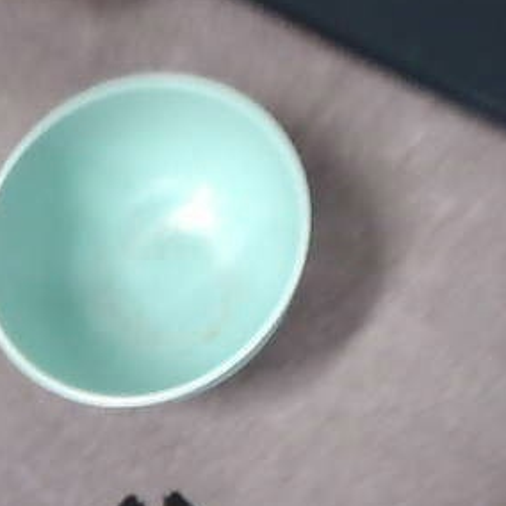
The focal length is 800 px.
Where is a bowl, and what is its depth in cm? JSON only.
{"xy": [145, 243], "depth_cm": 33.2}
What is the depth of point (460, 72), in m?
0.315
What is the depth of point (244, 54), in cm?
34.9
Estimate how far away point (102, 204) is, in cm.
32.4
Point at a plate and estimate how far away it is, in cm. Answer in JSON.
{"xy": [492, 13], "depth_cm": 31.9}
